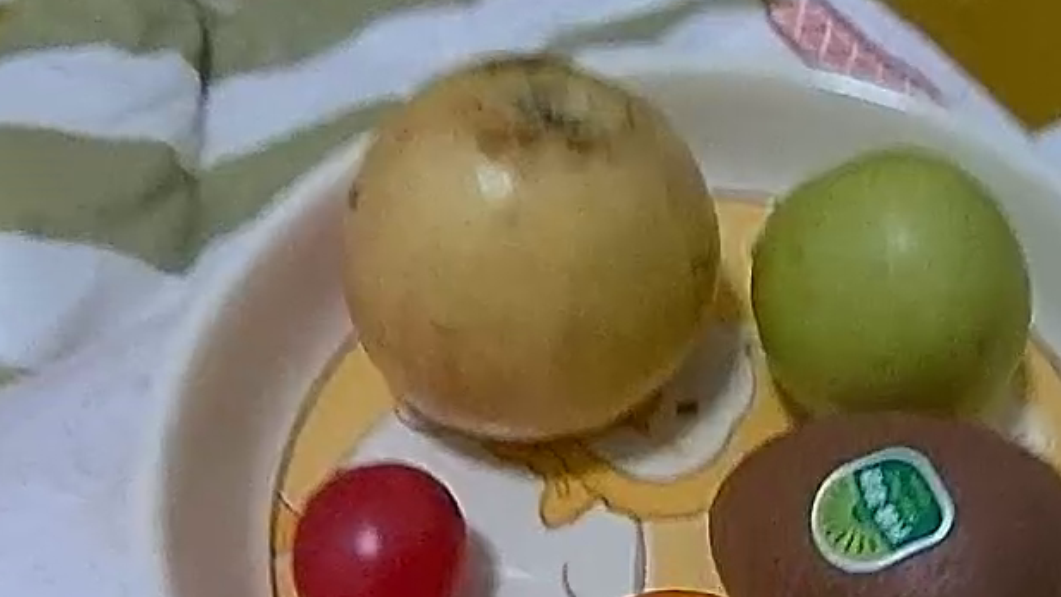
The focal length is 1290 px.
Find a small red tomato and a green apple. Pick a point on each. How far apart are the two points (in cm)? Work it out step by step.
Small red tomato: pixel (379, 554), depth ≈ 20.9 cm
Green apple: pixel (891, 281), depth ≈ 21.9 cm
Difference across the image ≈ 9.8 cm
Depth difference = 21.9 - 20.9 = 1.0 cm
Straight-line distance = √(difference across the image² + depth difference²) = √(9.8² + 1.0²) = 9.9 cm
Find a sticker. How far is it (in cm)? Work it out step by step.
Location: (884, 511)
Opposite edges: (813, 539), (943, 479)
Apparent size = √((943 - 813)² + (539 - 479)²) = 143 px
Real size ≈ 2.2 cm
Distance = focal length × real size / apparent size = 1290 × 2.2 / 143 = 19.8 cm
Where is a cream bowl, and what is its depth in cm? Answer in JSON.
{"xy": [200, 456], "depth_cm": 22.1}
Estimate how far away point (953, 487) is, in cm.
19.3
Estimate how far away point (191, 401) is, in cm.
22.2
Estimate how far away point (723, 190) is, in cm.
28.5
